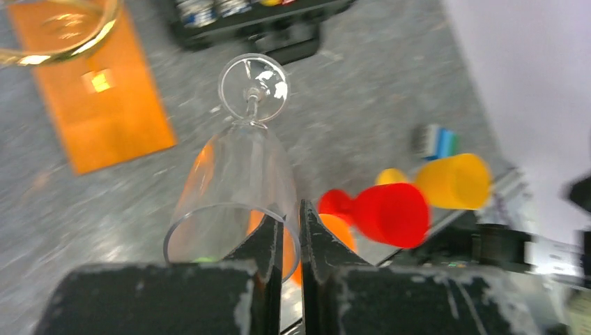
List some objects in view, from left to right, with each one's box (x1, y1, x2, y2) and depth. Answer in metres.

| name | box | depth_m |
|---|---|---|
| orange board | [8, 1, 176, 174] | 0.376 |
| black plastic case | [158, 0, 355, 64] | 0.499 |
| red plastic cup | [318, 189, 354, 226] | 0.512 |
| red plastic cup | [351, 183, 430, 248] | 0.389 |
| yellow plastic cup | [375, 168, 408, 186] | 0.574 |
| blue and white block | [413, 124, 458, 161] | 0.590 |
| yellow plastic cup | [414, 154, 492, 210] | 0.448 |

